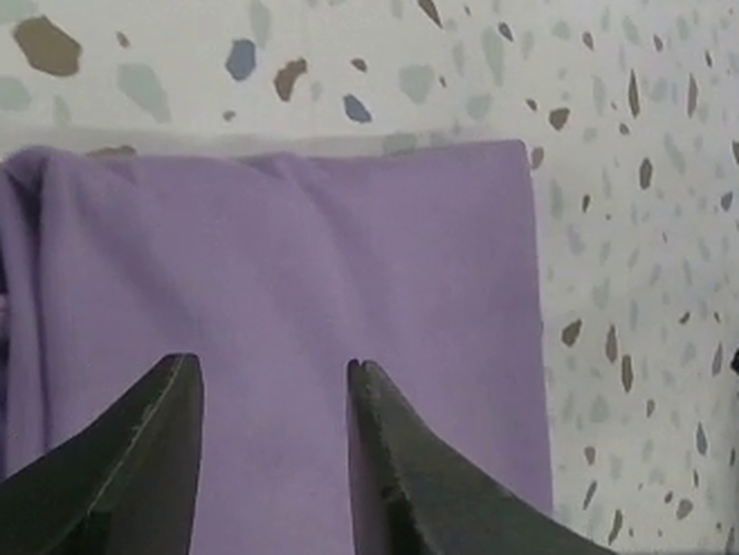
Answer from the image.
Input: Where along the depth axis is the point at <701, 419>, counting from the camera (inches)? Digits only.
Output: 21.8
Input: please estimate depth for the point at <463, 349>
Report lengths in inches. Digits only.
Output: 13.7
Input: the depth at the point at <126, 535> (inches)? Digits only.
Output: 3.0
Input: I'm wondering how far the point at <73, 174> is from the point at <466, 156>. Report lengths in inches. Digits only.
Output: 6.6
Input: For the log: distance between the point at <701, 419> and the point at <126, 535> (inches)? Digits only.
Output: 20.9
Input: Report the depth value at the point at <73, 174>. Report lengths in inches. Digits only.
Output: 8.5
